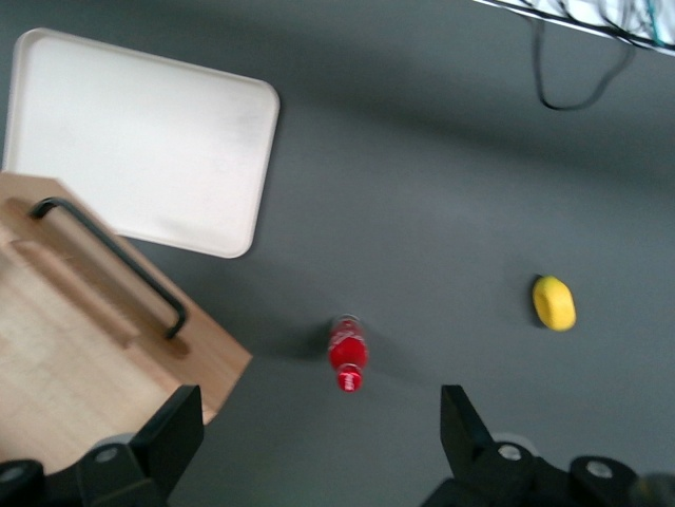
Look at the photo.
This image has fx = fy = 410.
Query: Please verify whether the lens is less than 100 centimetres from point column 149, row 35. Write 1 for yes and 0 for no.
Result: 1
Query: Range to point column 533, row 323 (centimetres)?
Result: 66.2 centimetres
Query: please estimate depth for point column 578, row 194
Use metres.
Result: 0.634 metres
